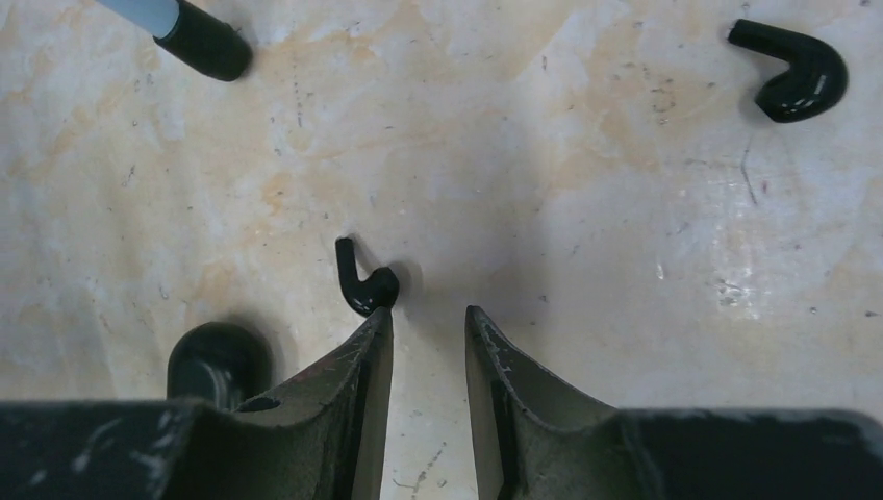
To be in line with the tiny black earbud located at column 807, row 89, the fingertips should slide 4 in to the right.
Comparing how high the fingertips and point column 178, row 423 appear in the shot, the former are higher.
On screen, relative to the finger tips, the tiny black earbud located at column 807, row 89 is higher.
